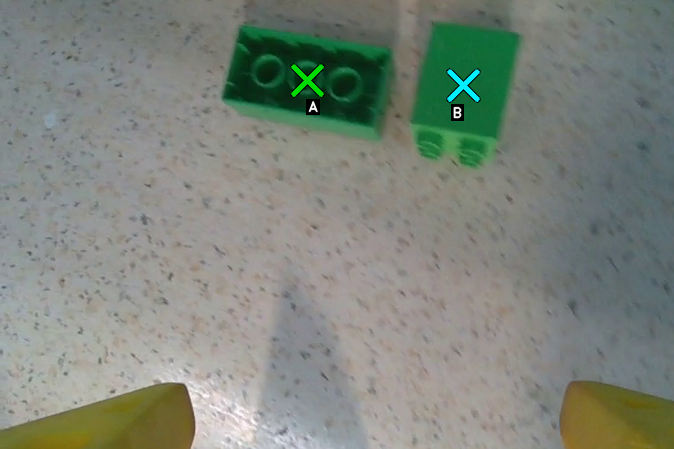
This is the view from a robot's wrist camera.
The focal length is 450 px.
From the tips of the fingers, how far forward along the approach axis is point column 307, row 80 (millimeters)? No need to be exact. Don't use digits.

one hundred twenty millimetres

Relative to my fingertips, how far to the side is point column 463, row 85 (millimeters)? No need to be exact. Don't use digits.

right by thirty-one millimetres

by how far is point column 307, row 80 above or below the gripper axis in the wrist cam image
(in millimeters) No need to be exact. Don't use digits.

up by fifty millimetres

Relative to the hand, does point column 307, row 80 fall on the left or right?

left

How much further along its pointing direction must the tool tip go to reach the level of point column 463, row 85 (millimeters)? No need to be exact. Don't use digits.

ninety-five millimetres

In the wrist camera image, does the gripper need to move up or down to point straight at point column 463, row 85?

up

